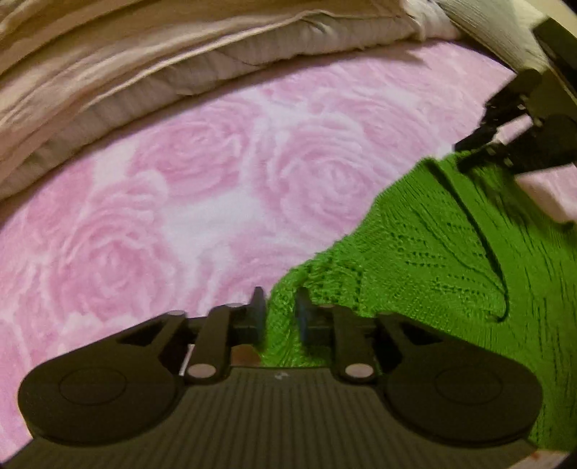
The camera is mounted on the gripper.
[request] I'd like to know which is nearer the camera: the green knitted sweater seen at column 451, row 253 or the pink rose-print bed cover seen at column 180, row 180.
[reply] green knitted sweater
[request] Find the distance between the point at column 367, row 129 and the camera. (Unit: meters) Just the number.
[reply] 0.246
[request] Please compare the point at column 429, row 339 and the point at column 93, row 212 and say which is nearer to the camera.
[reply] point at column 429, row 339
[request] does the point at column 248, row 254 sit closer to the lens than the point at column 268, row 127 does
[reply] Yes.
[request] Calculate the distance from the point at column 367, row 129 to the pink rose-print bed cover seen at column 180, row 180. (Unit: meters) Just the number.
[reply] 0.183
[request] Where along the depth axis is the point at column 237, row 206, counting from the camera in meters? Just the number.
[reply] 0.196
